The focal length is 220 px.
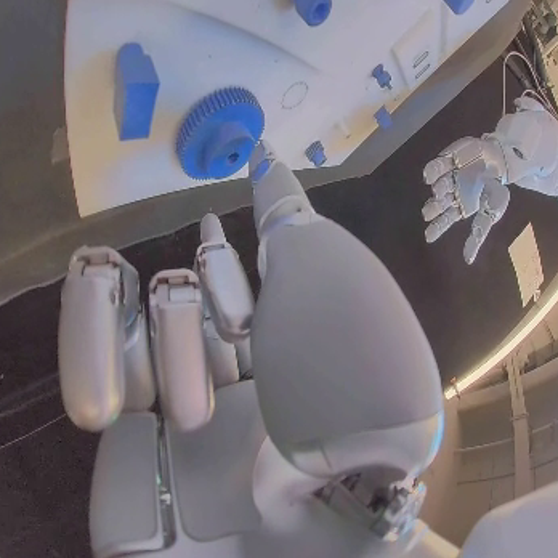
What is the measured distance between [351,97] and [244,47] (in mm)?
153

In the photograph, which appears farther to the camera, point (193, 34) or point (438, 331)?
point (438, 331)

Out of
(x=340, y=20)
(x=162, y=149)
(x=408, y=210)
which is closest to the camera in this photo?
(x=340, y=20)

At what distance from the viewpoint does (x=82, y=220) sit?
11.3cm

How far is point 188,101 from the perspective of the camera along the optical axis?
0.094 metres

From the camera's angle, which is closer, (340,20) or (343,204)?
(340,20)

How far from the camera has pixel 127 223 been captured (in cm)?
15.4

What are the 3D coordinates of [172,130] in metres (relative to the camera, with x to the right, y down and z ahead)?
(-0.063, -0.068, 0.104)

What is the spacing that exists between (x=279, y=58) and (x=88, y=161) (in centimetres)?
11.8

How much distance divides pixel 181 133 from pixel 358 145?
0.335m

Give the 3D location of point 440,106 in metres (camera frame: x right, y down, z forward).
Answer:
(0.490, -0.398, 0.455)

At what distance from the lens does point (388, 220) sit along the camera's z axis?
3.043 ft

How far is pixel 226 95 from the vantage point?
0.100 meters

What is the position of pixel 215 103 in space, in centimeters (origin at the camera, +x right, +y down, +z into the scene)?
(-3.4, -7.5, 9.7)

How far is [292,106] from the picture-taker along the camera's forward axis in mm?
152

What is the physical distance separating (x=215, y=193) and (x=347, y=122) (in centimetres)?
17.8

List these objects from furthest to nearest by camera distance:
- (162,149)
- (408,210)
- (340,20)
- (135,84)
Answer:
(408,210), (162,149), (340,20), (135,84)

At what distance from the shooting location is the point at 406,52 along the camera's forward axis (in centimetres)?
14.0

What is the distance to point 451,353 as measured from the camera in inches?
37.38

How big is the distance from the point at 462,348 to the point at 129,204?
1416 mm

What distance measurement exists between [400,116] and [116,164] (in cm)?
44.5

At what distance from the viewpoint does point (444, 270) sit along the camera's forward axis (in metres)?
0.888

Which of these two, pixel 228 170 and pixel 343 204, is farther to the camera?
pixel 343 204
